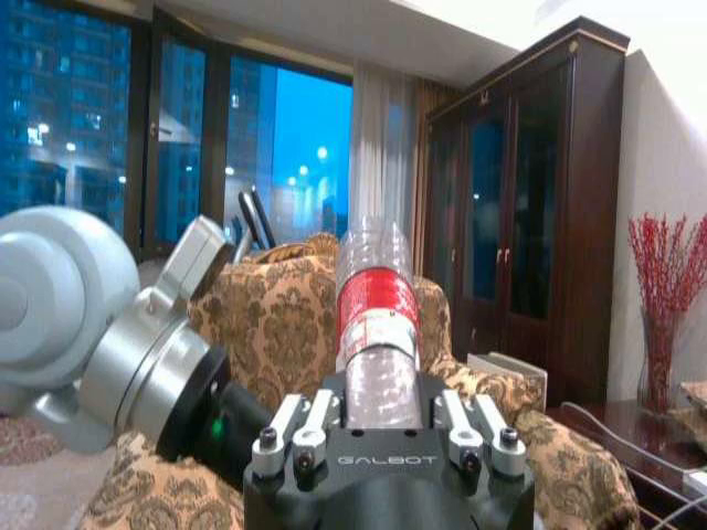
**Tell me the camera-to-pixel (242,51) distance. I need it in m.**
~3.04 m

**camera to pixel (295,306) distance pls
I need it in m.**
~1.18 m

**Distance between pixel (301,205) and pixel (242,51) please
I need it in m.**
~1.09 m

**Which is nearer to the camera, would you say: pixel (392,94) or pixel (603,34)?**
Pixel (603,34)

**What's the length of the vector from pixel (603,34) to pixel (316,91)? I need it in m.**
~2.18 m

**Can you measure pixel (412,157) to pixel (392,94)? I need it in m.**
~0.48 m

